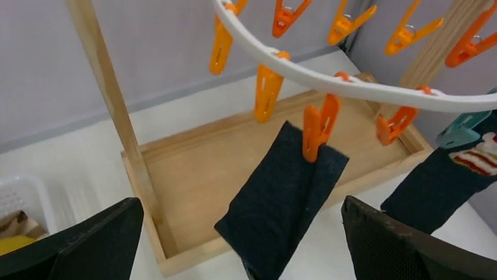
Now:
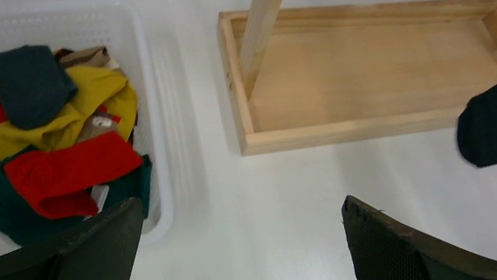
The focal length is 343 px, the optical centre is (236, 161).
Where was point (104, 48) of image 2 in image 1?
[20, 212]
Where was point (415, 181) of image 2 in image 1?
[326, 259]
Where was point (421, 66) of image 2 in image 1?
hidden
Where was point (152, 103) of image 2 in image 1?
hidden
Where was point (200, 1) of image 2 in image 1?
[108, 138]
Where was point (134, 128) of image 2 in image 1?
out of view
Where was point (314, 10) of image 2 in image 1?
[205, 127]
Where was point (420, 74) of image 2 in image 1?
hidden
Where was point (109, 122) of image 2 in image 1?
out of view
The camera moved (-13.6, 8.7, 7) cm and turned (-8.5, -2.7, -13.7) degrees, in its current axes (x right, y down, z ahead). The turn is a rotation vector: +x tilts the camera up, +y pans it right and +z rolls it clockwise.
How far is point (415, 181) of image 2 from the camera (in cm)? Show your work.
In image 1: (326, 259)
Lens distortion: small
With the camera's turn undone = (326, 259) rotated by (8.5, 2.7, 13.7) degrees = (321, 227)
Disparity in x = 321 − 415 = -94 px
Pixels from centre = 321 − 236 = 85 px
Depth = (focal length × move right − pixels from centre × move ahead) / disparity = (343 × (-13.6) − 85 × 7) / (-94) = (-4664.8 − 595) / (-94) = -5259.8 / (-94) = 56.0 cm
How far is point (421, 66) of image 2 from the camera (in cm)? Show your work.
In image 1: hidden, so can't triangulate
Depth by eye ≈ 63.1 cm
